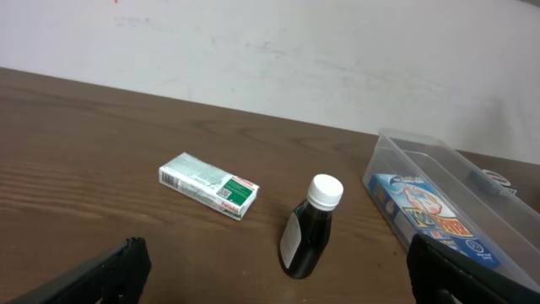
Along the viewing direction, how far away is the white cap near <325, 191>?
around 243 millimetres
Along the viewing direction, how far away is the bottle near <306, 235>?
around 261 millimetres
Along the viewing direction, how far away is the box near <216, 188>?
around 335 millimetres
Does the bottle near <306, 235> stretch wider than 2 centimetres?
yes
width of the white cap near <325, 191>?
around 29 millimetres
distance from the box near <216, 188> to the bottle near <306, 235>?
around 130 millimetres
